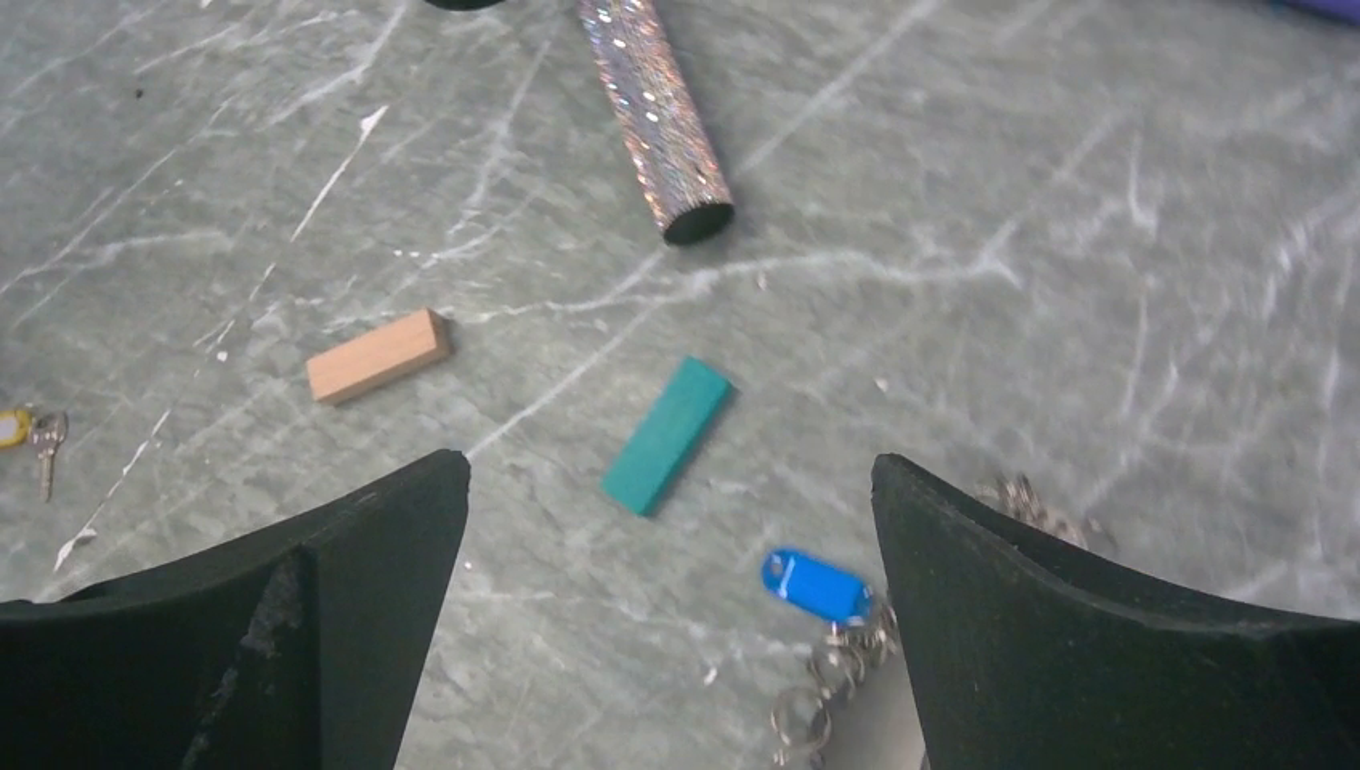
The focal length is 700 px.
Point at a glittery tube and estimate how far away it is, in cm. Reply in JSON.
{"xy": [687, 193], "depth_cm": 32.7}
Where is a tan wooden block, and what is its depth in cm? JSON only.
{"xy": [403, 345], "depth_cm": 36.2}
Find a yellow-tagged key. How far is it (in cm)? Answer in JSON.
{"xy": [16, 421], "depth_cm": 41.6}
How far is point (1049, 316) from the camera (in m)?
0.32
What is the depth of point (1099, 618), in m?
0.07
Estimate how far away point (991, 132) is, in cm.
34.0
